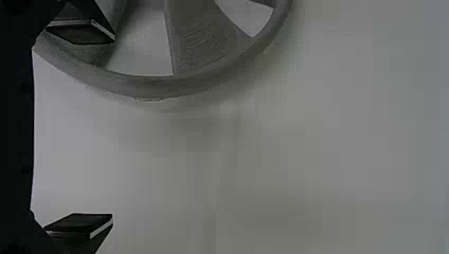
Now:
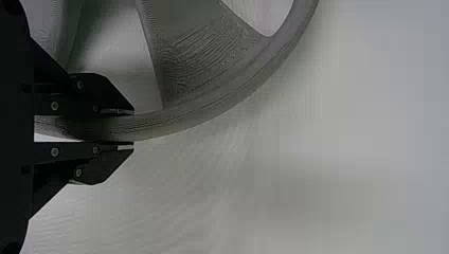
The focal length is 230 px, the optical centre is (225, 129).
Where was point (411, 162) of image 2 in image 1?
[364, 134]
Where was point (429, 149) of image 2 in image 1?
[377, 124]
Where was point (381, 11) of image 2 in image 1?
[334, 20]
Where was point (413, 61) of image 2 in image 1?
[360, 57]
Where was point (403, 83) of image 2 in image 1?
[354, 73]
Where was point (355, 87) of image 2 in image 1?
[316, 76]
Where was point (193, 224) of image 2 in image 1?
[194, 181]
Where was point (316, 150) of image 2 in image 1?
[288, 124]
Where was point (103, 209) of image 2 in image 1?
[126, 167]
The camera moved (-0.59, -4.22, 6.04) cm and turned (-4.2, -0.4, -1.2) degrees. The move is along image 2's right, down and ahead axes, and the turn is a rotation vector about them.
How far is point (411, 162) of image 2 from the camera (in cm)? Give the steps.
Match in image 1: (364, 134)
Lens distortion: small
With the camera's turn undone = (364, 134) rotated by (4.2, 0.4, 1.2) degrees = (366, 120)
Parallax in x = 366 − 411 = -45 px
Pixels from centre = 366 − 225 = 141 px
Depth = (focal length × move right − pixels from centre × move ahead) / parallax = (230 × (-0.59) − 141 × 6.04) / (-45) = (-135.7 − 851.64) / (-45) = -987.34 / (-45) = 21.9 cm
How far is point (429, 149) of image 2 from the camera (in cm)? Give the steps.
Match in image 1: (377, 124)
Lens distortion: small
With the camera's turn undone = (377, 124) rotated by (4.2, 0.4, 1.2) degrees = (380, 110)
Parallax in x = 380 − 429 = -49 px
Pixels from centre = 380 − 225 = 155 px
Depth = (focal length × move right − pixels from centre × move ahead) / parallax = (230 × (-0.59) − 155 × 6.04) / (-49) = (-135.7 − 936.2) / (-49) = -1071.9 / (-49) = 21.9 cm
